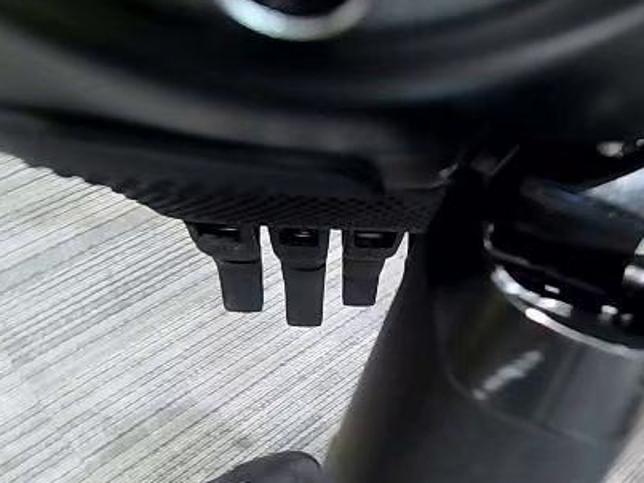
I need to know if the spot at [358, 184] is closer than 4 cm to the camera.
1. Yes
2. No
2
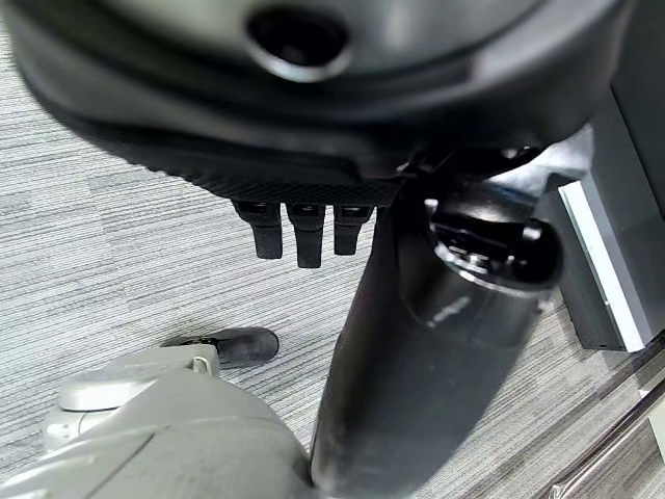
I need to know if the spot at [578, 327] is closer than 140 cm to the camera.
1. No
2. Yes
2
